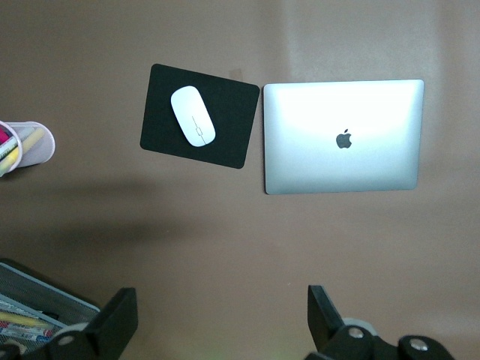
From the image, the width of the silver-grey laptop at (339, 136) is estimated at 21 cm.
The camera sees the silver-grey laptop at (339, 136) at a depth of 55 cm.
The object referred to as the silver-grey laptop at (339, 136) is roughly 30 cm long.
